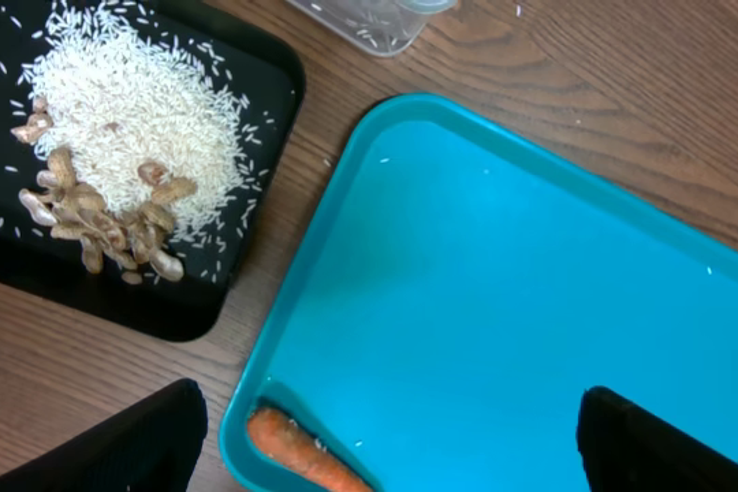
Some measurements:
Query: With the camera's leftward direction counted as positive, is the sideways correction the gripper needs to line up with the nut scraps at pixel (107, 226) positive or negative?
Result: Positive.
Query: Which side of the nut scraps at pixel (107, 226) do I nudge, right or left, so it ends up closer to the middle of the image?
Result: Left.
